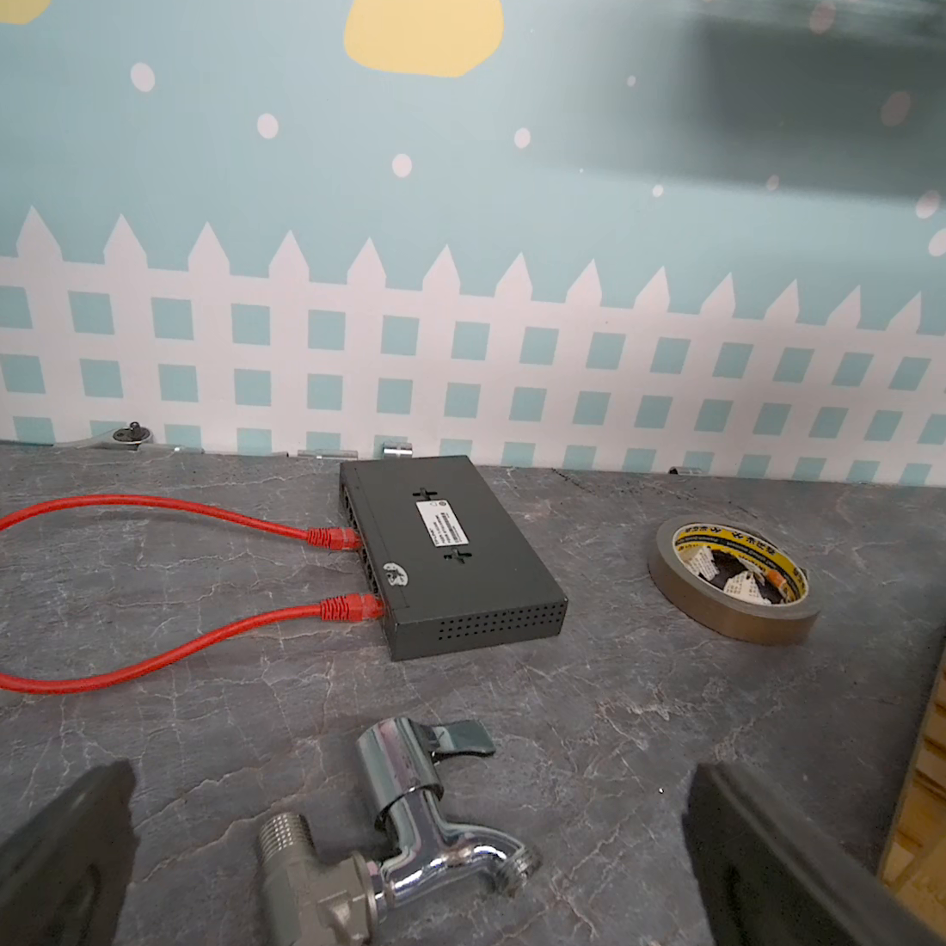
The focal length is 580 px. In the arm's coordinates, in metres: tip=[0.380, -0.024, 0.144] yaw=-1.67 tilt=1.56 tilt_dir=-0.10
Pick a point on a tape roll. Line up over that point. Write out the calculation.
Tape roll: at (732, 582)
Where the gripper would land: below the picture
Error right in the picture ≈ 0.218 m
Error up in the picture ≈ 0.232 m
Picture right, in the arm's axes = (cos(yaw), sin(yaw)) = (cos(-1.67), sin(-1.67)) = (-0.099, -0.995)
Picture up, in the arm's axes = (-sin(yaw), cos(yaw)) = (0.995, -0.099)
Move = error right × picture right + error up × picture up = 0.218 × (-0.099, -0.995) + 0.232 × (0.995, -0.099) = (0.209, -0.240) m
Goal = tip + move = (0.380, -0.024) + (0.209, -0.240) = (0.589, -0.264) m
Distance to move = √(0.209² + (-0.240)²) = 0.318 m
Lined up before moving (within 0.02 m)? 0.318 ≥ 0.02, so no
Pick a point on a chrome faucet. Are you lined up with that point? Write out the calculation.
Chrome faucet: at (414, 826)
Where the gripper would land: below the picture
Error right in the picture ≈ 0.013 m
Error up in the picture ≈ 0.070 m
Picture right, in the arm's axes = (cos(yaw), sin(yaw)) = (cos(-1.67), sin(-1.67)) = (-0.099, -0.995)
Picture up, in the arm's axes = (-sin(yaw), cos(yaw)) = (0.995, -0.099)
Move = error right × picture right + error up × picture up = 0.013 × (-0.099, -0.995) + 0.070 × (0.995, -0.099) = (0.068, -0.020) m
Goal = tip + move = (0.380, -0.024) + (0.068, -0.020) = (0.448, -0.044) m
Distance to move = √(0.068² + (-0.020)²) = 0.071 m
Lined up (within 0.02 m)? 0.071 ≥ 0.02, so no
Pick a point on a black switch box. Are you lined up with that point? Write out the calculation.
Black switch box: at (451, 551)
Where the gripper would land: below the picture
Error right in the picture ≈ 0.037 m
Error up in the picture ≈ 0.222 m
Picture right, in the arm's axes = (cos(yaw), sin(yaw)) = (cos(-1.67), sin(-1.67)) = (-0.099, -0.995)
Picture up, in the arm's axes = (-sin(yaw), cos(yaw)) = (0.995, -0.099)
Move = error right × picture right + error up × picture up = 0.037 × (-0.099, -0.995) + 0.222 × (0.995, -0.099) = (0.217, -0.059) m
Goal = tip + move = (0.380, -0.024) + (0.217, -0.059) = (0.597, -0.083) m
Distance to move = √(0.217² + (-0.059)²) = 0.225 m
Lined up (within 0.02 m)? 0.225 ≥ 0.02, so no
